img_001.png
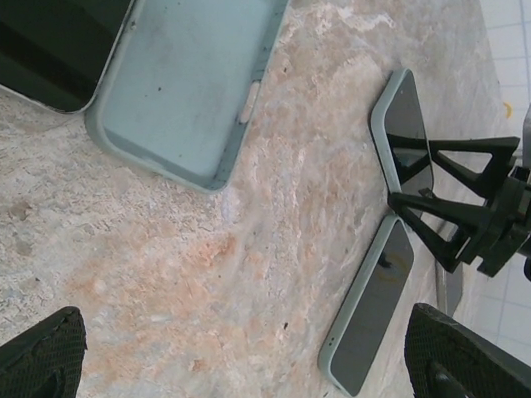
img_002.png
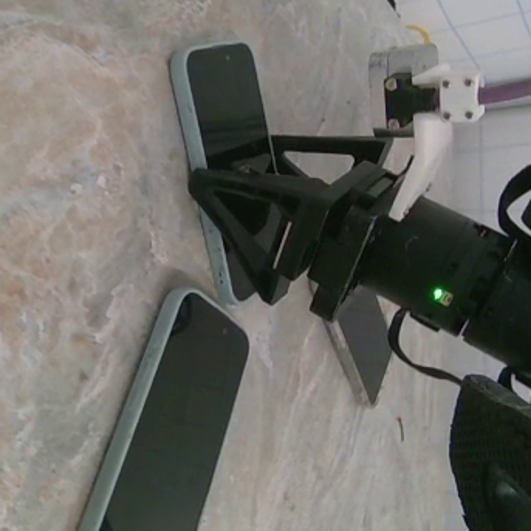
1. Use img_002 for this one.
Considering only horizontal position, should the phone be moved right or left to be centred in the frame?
Right.
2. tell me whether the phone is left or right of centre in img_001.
Right.
